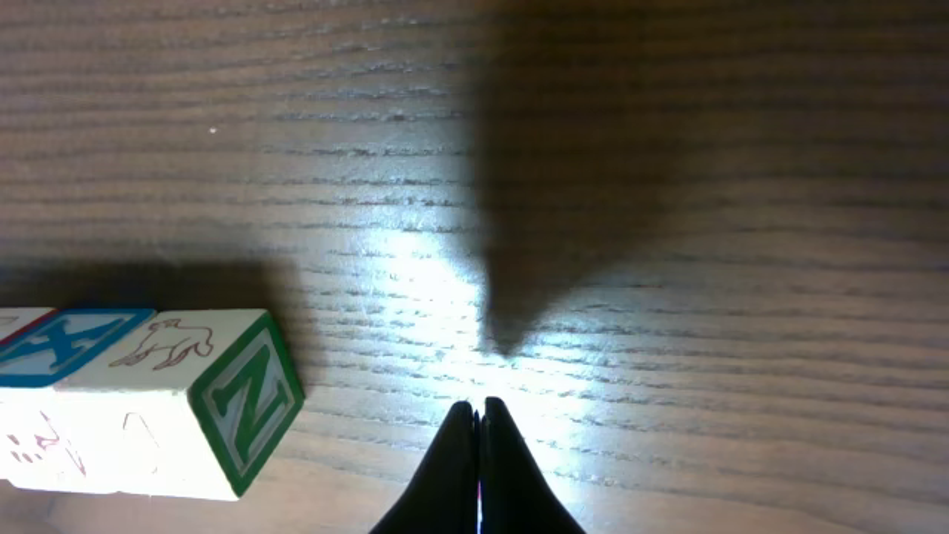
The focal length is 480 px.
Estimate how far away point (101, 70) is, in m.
0.091
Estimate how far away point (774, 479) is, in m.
0.109
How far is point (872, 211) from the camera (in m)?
0.079
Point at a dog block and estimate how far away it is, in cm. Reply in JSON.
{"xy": [180, 407], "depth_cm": 8.8}
